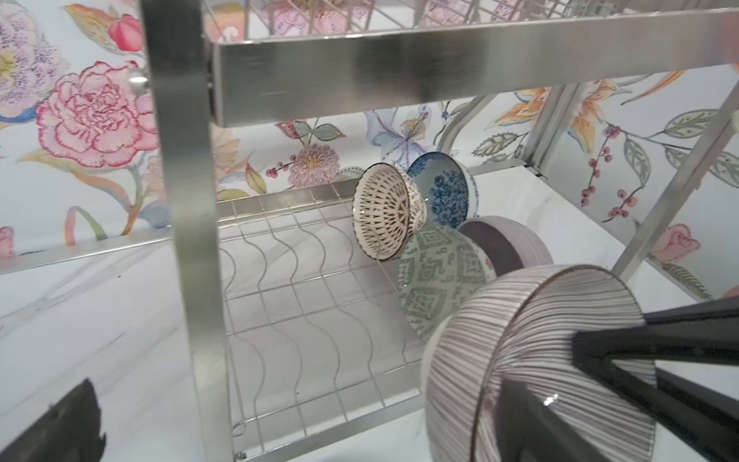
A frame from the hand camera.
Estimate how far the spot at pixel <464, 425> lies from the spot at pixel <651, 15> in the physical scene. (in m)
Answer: 0.201 m
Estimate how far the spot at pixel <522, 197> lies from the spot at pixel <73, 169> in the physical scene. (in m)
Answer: 0.695 m
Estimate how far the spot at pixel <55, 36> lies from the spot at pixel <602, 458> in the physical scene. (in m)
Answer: 0.516 m
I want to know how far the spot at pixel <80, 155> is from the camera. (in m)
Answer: 0.444 m
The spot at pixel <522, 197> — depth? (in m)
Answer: 0.743 m
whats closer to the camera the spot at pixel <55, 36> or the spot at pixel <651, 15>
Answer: The spot at pixel <651, 15>
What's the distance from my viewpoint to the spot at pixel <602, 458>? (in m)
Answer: 0.082 m
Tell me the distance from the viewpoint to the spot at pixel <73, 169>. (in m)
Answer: 0.448 m
